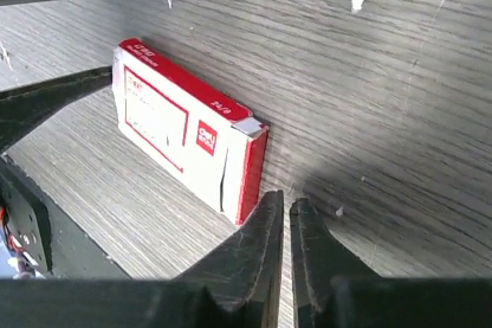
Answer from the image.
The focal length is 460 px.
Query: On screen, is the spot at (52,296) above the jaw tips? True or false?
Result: False
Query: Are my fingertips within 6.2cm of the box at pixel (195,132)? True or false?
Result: True
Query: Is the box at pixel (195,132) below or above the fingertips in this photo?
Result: Above
